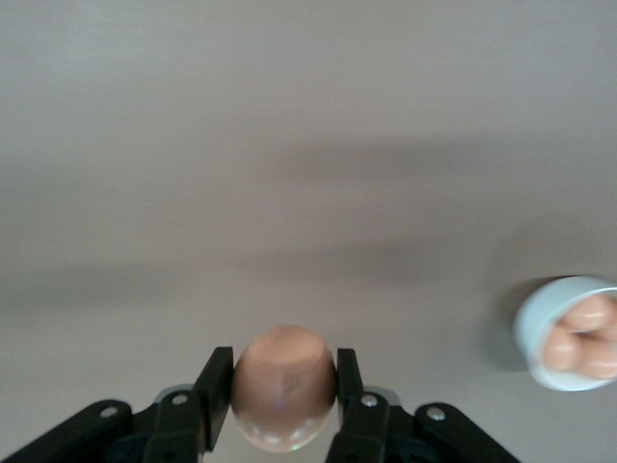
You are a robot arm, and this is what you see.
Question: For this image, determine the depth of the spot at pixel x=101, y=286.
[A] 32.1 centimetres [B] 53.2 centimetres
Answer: [A] 32.1 centimetres

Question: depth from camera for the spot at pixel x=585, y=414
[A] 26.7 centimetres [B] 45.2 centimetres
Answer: [B] 45.2 centimetres

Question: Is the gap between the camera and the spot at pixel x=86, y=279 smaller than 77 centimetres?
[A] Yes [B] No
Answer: [A] Yes

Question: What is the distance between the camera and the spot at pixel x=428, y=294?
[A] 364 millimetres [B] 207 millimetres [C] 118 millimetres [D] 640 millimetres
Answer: [A] 364 millimetres

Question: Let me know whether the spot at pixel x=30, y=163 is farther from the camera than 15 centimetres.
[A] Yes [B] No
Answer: [A] Yes

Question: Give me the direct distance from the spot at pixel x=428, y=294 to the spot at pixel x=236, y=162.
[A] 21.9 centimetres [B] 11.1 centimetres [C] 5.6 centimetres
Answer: [A] 21.9 centimetres

